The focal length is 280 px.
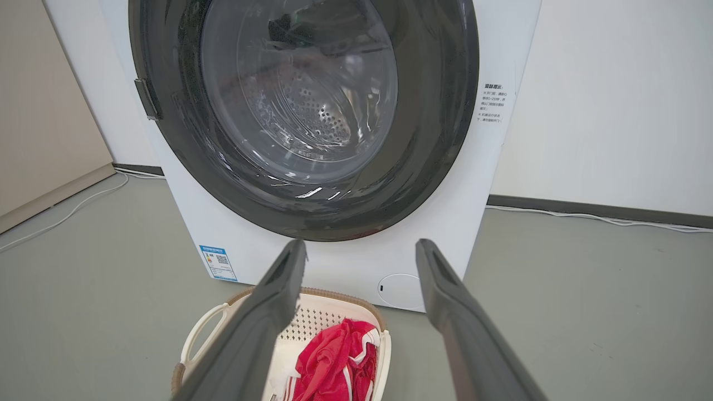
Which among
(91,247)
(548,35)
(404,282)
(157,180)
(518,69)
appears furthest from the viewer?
(157,180)

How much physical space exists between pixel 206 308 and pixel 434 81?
682 millimetres

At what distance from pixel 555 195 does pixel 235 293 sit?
3.337 ft

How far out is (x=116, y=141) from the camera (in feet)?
3.851

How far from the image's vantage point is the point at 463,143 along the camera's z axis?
38.4cm

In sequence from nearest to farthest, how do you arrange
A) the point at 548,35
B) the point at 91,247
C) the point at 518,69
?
the point at 518,69, the point at 548,35, the point at 91,247

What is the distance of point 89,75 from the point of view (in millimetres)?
993

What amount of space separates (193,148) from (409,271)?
1.466ft

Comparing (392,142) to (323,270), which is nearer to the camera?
(392,142)

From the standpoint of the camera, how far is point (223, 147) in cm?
46.2

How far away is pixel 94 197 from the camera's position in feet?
3.632

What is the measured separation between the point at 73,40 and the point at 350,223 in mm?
1263

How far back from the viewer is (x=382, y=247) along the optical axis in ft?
1.684

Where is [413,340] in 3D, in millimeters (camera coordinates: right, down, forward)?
(116, 286, 561)

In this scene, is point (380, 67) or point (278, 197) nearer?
point (380, 67)

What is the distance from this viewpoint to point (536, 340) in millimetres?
550

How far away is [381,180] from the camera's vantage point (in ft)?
1.349

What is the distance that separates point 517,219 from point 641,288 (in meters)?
0.335

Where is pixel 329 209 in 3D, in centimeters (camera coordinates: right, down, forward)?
(-4.5, 1.4, 46.1)

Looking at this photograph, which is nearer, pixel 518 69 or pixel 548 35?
pixel 518 69

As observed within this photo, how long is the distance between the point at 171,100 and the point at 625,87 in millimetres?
1042

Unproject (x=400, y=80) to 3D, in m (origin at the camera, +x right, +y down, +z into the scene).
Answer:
(0.055, -0.148, 0.336)

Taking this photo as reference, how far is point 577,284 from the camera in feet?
2.160
